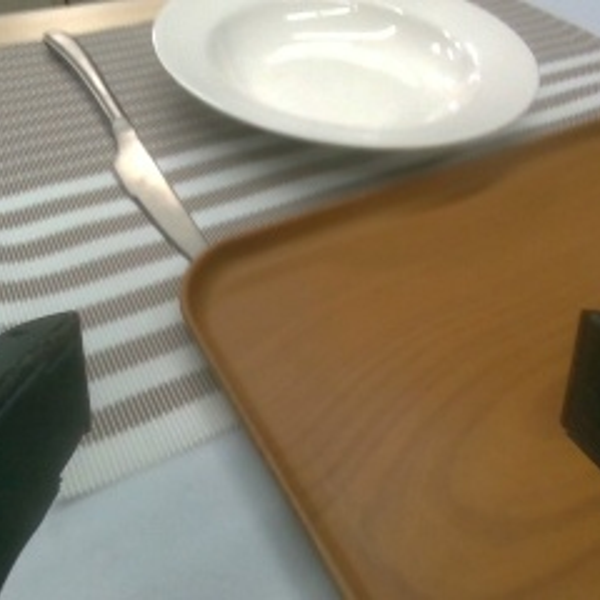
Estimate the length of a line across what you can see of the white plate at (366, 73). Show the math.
True span: about 19.1 cm
Opposite edges: (173, 75), (536, 75)
Span in pixels = 536 - 173 = 363 px
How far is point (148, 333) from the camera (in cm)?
20.3
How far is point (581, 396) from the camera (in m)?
0.09
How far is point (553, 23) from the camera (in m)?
0.42
